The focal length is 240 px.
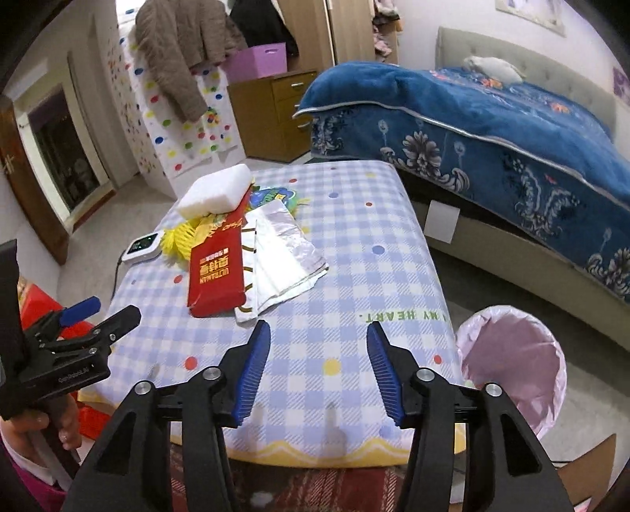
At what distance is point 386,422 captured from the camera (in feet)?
0.512

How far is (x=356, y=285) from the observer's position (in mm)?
249

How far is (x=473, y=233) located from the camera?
52.7cm

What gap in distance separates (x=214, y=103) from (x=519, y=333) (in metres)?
1.853

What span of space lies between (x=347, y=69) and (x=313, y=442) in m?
0.645

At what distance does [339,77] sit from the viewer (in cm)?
41.9

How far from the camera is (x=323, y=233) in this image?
1.019 ft

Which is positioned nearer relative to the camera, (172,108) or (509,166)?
(509,166)

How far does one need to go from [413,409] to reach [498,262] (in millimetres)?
657

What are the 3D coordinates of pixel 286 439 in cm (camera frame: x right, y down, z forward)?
(-2.5, 13.5, 15.5)

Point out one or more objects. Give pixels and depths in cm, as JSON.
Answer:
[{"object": "carton", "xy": [215, 272], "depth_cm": 24.8}, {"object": "pink-lined bin", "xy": [512, 362], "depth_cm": 37.9}]

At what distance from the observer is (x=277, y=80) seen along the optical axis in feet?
3.471

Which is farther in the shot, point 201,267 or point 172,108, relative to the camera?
point 172,108

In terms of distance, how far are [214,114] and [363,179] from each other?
4.716ft

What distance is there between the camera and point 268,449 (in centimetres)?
15.1

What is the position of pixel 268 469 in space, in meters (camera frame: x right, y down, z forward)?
(-0.041, 0.167, 0.146)

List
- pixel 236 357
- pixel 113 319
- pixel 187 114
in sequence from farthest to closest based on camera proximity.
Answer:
pixel 187 114
pixel 113 319
pixel 236 357

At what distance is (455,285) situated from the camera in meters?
0.714
